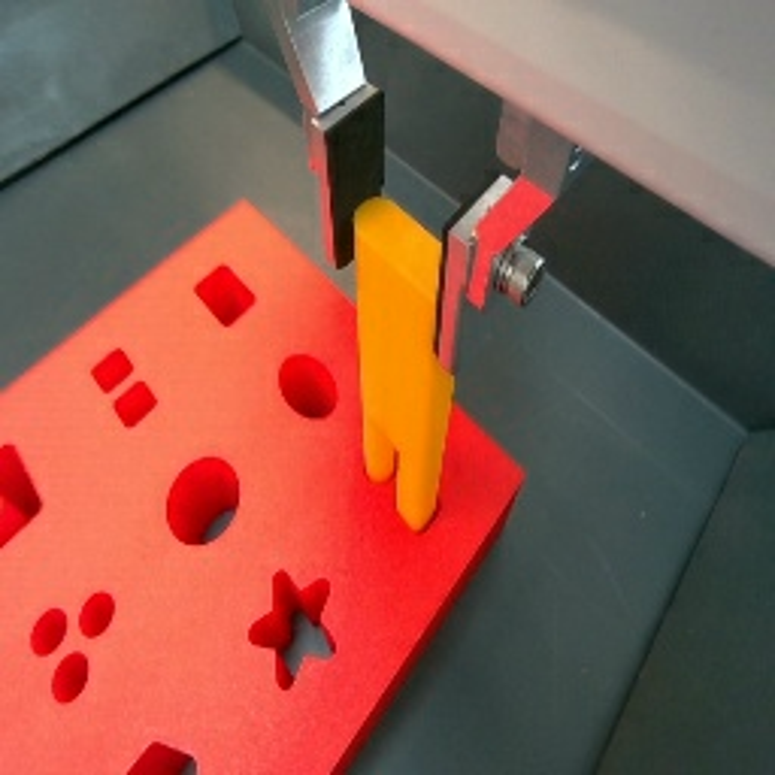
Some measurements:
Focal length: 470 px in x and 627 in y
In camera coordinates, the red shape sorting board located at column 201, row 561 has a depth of 219 millimetres.
